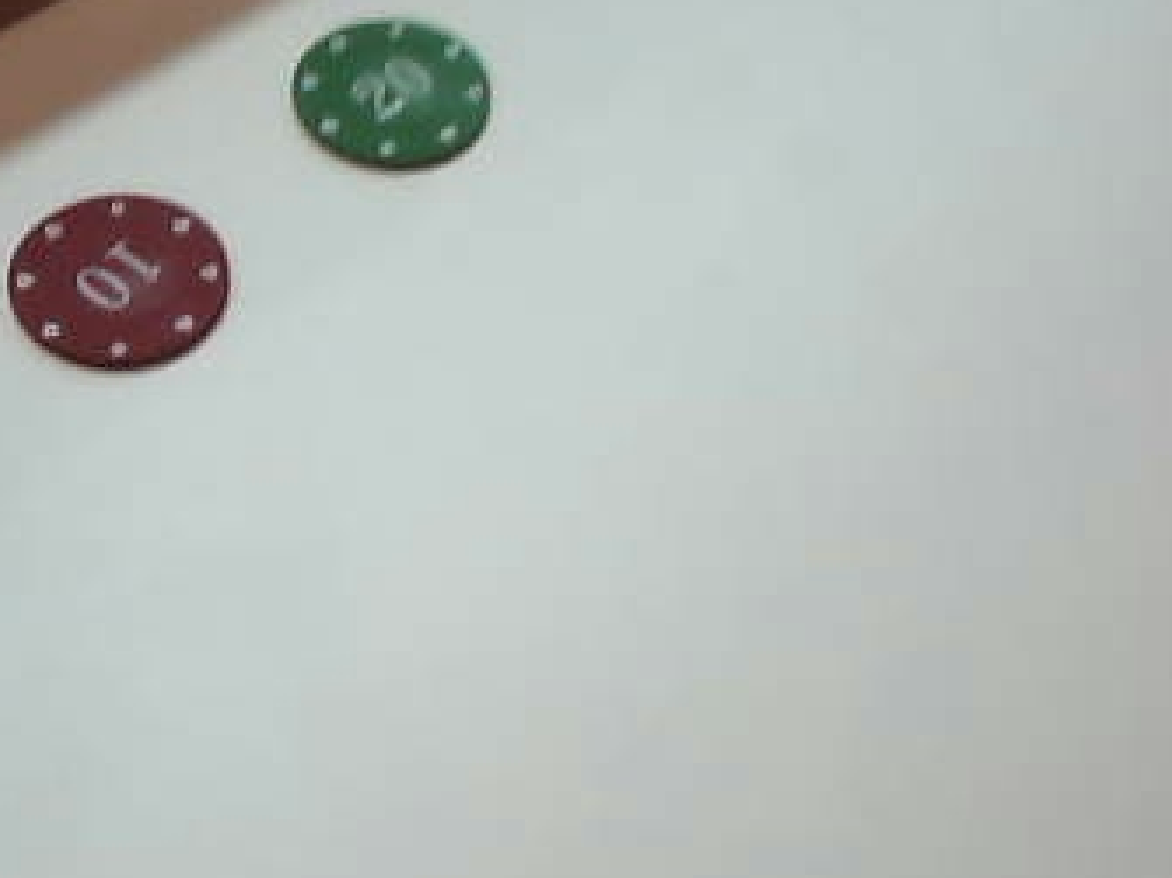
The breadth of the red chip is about 1.5 inches.
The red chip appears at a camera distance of 11.0 inches.
